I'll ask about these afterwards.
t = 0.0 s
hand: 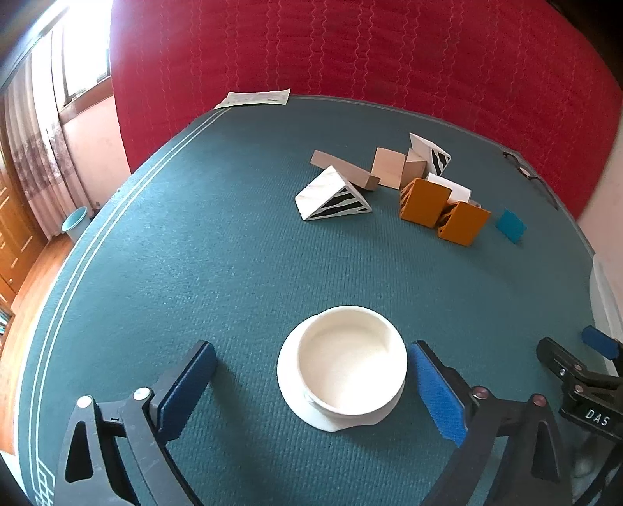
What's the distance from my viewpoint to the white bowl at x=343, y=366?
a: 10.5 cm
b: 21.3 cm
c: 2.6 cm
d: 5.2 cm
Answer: a
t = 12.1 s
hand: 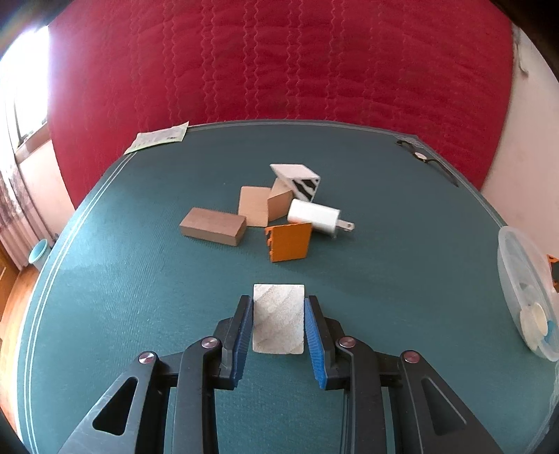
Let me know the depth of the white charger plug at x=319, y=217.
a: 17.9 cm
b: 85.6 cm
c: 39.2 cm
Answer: a
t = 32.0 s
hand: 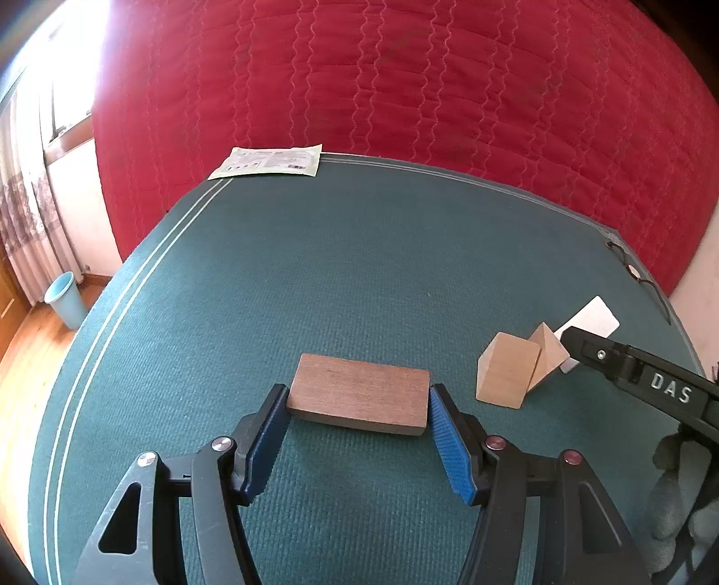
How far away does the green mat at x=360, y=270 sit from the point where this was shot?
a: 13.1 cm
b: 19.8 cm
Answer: b
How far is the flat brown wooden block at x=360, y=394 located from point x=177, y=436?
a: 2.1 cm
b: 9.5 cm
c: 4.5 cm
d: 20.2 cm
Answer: b
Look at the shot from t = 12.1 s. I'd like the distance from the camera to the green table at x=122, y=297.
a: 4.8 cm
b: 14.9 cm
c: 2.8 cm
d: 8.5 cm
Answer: b
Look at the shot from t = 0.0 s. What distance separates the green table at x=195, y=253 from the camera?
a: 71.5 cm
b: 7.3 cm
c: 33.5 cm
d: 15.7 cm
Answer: d
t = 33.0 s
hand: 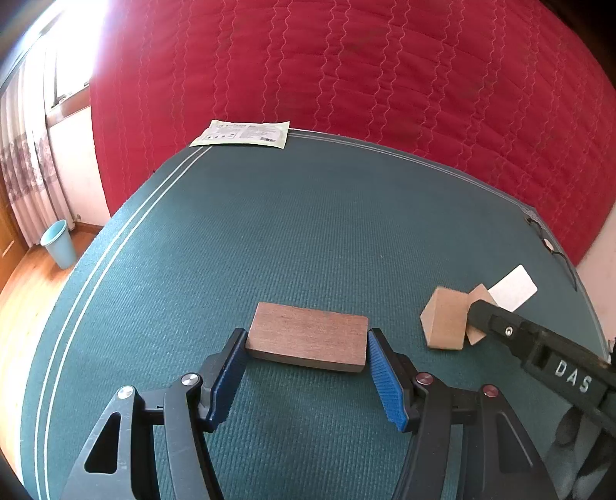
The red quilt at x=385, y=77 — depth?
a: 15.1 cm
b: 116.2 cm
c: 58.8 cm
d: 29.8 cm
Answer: d
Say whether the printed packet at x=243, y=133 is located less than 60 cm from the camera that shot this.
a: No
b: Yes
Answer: b
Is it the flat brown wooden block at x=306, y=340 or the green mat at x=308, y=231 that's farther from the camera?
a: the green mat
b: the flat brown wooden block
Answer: a
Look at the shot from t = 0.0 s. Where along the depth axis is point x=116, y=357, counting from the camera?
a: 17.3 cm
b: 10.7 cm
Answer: b
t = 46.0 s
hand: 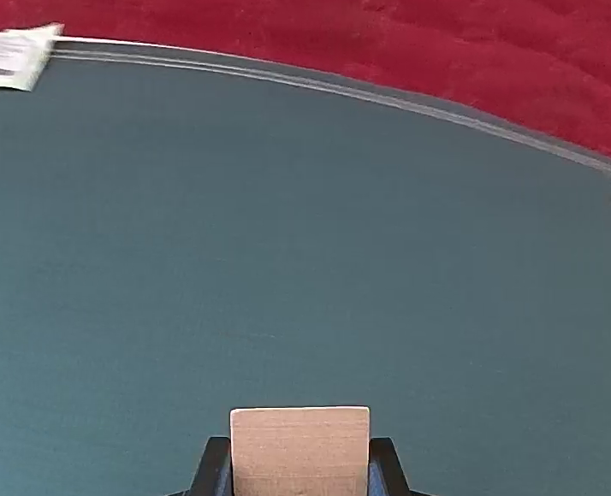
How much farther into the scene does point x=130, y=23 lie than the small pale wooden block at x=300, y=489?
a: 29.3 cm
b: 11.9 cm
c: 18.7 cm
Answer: a
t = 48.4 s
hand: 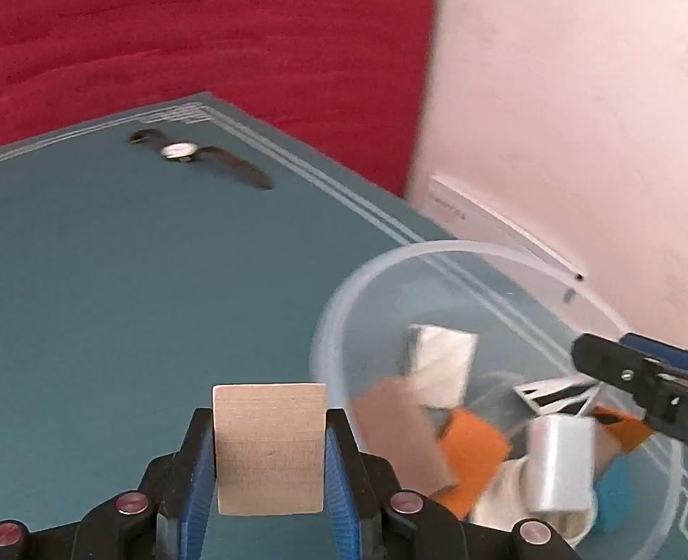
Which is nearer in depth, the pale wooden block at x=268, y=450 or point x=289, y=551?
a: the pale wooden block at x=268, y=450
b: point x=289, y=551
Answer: a
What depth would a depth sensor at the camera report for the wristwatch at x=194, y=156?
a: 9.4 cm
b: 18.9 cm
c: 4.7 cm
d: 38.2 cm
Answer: d
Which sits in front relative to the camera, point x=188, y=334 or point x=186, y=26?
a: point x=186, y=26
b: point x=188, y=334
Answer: b
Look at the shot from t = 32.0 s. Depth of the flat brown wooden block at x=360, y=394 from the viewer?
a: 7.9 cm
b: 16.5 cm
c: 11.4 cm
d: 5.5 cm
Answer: c
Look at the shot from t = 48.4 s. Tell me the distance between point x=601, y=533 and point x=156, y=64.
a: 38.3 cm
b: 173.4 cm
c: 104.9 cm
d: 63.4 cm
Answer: d
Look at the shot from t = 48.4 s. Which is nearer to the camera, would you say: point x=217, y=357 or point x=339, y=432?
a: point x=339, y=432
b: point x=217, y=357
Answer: a
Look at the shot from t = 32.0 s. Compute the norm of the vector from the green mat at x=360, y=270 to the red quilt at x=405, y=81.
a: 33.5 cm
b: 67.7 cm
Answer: a
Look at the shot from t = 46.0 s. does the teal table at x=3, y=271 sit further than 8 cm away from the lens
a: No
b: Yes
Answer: b
